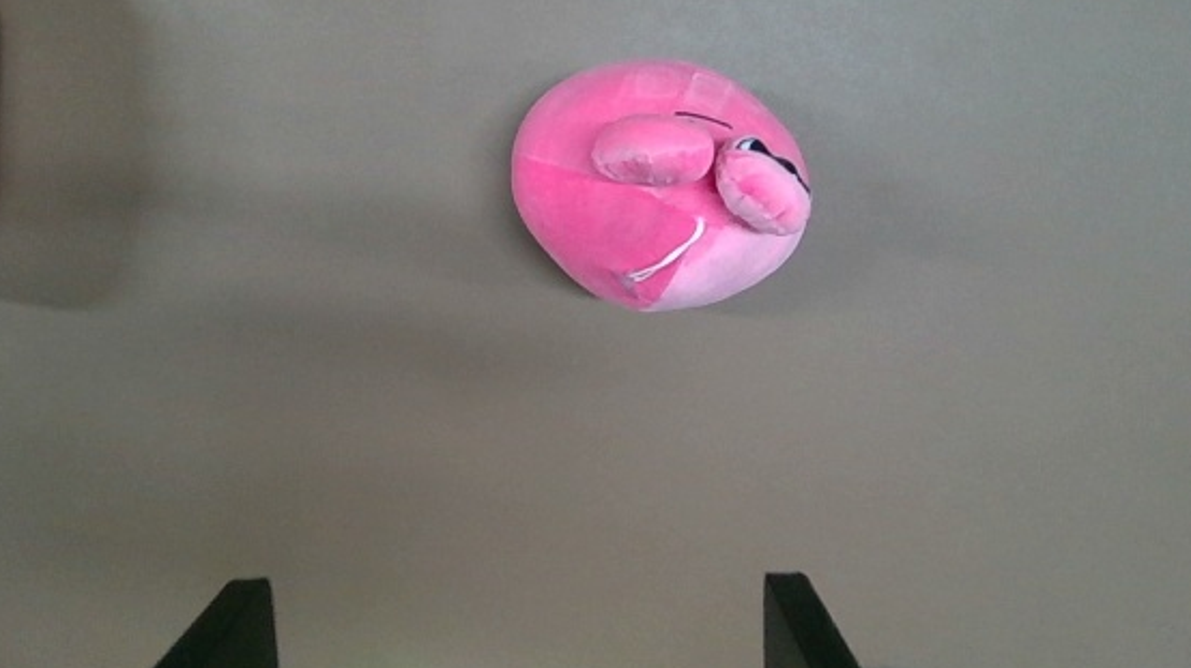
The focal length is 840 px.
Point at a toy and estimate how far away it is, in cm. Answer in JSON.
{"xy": [663, 190], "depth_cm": 44.7}
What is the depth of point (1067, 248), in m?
0.59
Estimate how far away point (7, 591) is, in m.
0.69
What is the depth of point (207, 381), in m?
0.64
